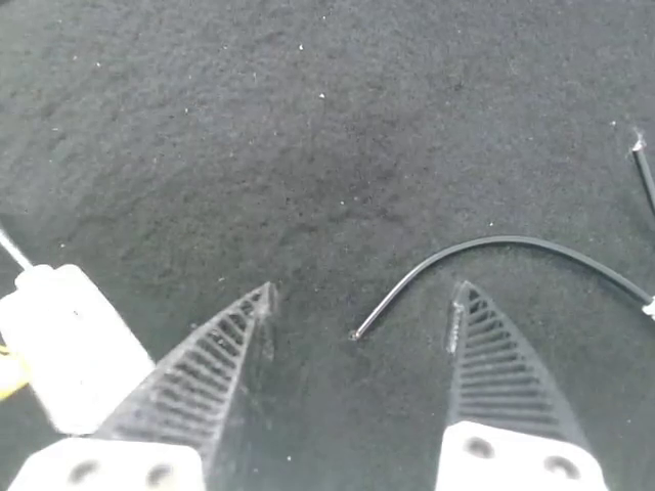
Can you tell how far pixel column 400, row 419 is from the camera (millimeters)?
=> It's roughly 163 millimeters from the lens.
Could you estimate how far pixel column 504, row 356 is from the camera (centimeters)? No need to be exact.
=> The depth is 10 centimeters.
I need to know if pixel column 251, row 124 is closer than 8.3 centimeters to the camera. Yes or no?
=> No
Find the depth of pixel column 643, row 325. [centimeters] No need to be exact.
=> Close to 18 centimeters.
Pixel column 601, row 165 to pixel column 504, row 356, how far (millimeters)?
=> 127 millimeters or so.
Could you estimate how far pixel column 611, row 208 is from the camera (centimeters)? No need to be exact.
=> Approximately 18 centimeters.
